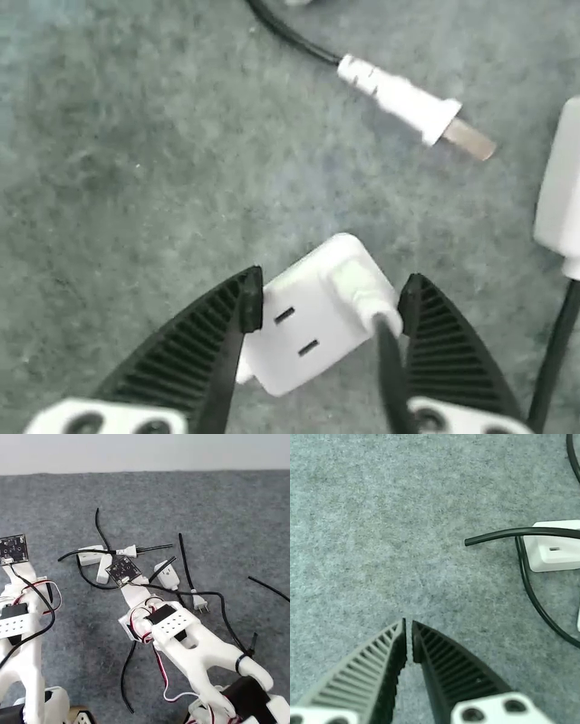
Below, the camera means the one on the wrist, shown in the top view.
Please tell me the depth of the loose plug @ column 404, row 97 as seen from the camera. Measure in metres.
0.130
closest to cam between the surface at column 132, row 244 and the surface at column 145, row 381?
surface at column 145, row 381
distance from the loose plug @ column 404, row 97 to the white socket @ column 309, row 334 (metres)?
0.083
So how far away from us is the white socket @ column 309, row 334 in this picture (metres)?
0.138
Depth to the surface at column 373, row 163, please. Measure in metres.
0.143
